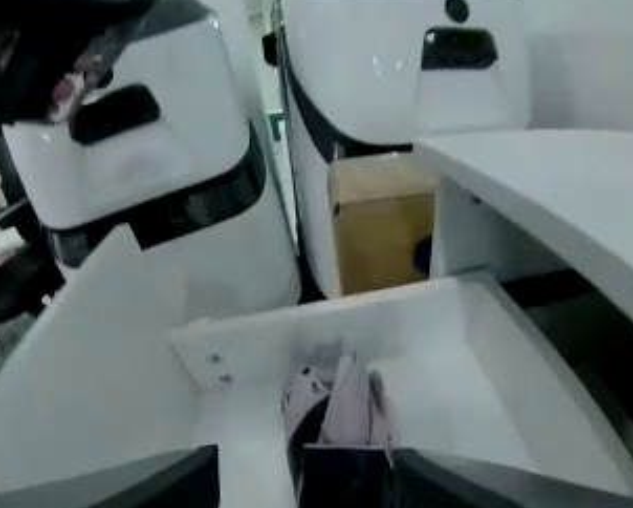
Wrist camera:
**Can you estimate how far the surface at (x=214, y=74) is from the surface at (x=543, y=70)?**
84.8 cm

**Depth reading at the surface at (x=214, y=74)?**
58.6 cm

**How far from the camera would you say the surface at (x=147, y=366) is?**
23.1 cm

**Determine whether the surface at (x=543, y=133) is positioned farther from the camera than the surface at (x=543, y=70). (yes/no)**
No

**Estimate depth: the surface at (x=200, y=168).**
61.2 cm

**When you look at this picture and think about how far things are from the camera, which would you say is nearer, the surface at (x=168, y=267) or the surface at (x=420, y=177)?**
The surface at (x=420, y=177)

